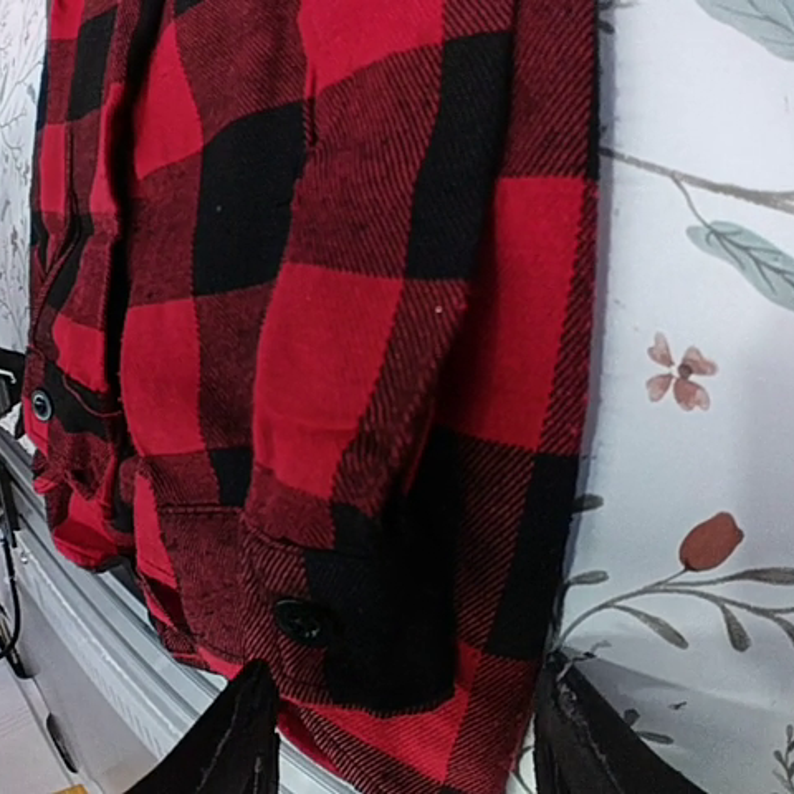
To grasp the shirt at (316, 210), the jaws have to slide left.
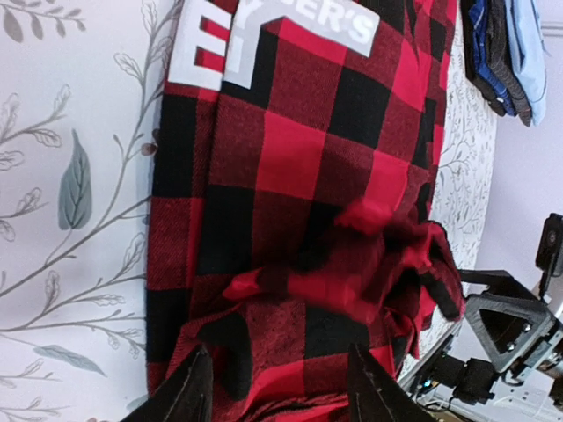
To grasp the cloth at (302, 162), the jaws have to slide right.
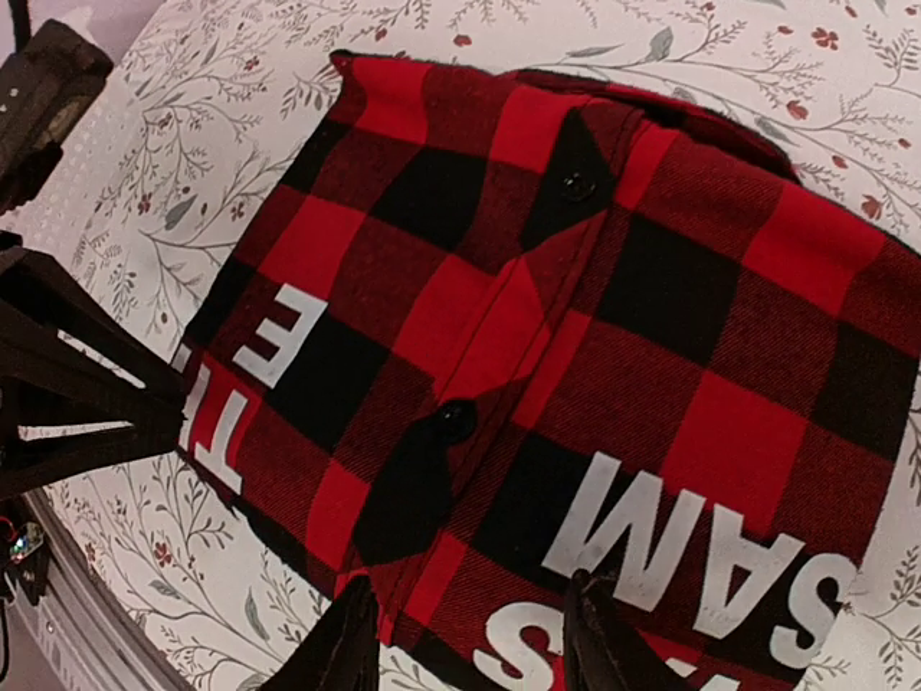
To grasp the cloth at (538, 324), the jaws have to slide right.
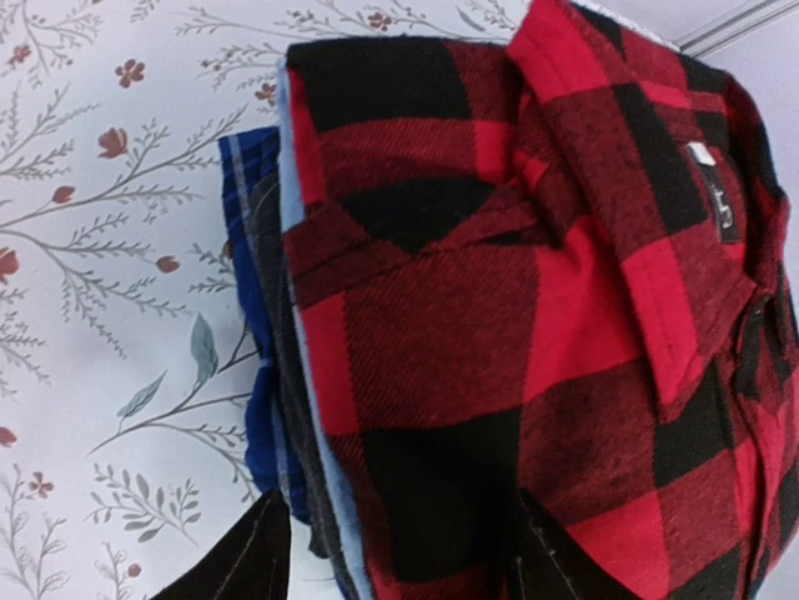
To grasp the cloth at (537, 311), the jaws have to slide right.
